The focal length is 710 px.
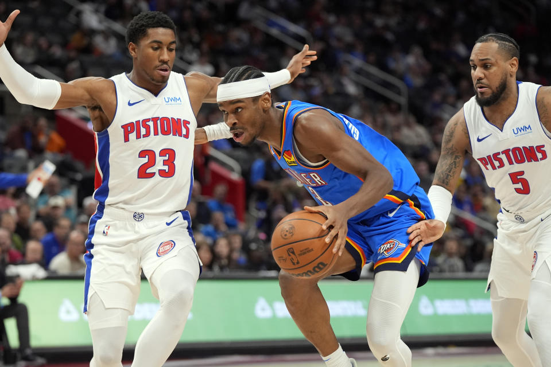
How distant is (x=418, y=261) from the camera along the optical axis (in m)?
4.70

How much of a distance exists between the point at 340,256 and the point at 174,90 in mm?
1619

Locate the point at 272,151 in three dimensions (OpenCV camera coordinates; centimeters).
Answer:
(-2, -22, 481)

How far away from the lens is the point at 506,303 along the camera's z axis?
4.98m

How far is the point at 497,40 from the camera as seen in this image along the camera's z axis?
16.0 ft

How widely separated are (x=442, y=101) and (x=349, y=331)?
11311mm

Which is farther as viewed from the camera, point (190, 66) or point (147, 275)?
point (190, 66)

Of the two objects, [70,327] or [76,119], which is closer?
[70,327]

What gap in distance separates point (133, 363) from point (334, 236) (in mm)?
1485

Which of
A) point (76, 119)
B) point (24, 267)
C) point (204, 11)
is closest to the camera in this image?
point (24, 267)

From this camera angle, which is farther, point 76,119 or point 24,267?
point 76,119

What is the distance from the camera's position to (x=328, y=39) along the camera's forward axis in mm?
18797

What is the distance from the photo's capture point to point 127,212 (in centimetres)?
465

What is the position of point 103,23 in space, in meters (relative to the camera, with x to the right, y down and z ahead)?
(-3.76, -3.51, 15.48)

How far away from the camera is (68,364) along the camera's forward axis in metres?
8.11

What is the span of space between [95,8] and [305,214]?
520 inches

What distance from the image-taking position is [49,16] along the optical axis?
49.5ft

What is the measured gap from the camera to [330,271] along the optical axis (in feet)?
15.1

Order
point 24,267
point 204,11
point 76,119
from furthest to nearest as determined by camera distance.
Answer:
point 204,11 → point 76,119 → point 24,267

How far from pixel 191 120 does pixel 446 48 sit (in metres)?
17.7

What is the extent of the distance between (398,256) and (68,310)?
16.6 ft

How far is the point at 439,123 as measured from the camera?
18.2 metres

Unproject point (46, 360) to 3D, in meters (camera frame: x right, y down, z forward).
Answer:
(-2.60, 2.02, 8.05)
